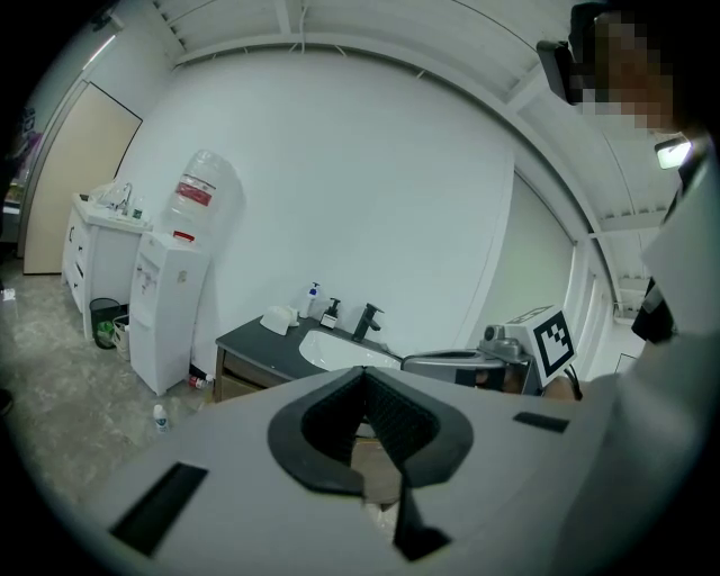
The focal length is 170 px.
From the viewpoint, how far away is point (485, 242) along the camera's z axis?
0.88 meters

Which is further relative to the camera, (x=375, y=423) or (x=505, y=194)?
(x=505, y=194)

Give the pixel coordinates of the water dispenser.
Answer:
(167, 321)

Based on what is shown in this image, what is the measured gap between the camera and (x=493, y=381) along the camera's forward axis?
0.406ft

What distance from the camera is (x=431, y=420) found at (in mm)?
52

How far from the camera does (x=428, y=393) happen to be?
0.07m

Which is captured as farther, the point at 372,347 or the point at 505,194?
the point at 505,194

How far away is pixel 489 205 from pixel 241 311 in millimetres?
1579

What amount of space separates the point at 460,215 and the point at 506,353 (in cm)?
95.5

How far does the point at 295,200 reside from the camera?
77.1 centimetres

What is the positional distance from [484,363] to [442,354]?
0.08m

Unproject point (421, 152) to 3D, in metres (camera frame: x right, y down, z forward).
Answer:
(0.346, -0.771, 0.810)

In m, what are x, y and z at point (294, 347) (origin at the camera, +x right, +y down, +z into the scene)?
(-0.202, 0.187, 0.474)

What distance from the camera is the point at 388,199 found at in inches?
31.97

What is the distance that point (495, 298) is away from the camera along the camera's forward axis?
2.974ft

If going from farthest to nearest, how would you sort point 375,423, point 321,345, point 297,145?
1. point 297,145
2. point 321,345
3. point 375,423

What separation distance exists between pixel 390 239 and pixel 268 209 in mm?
642

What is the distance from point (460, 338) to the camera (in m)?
0.89
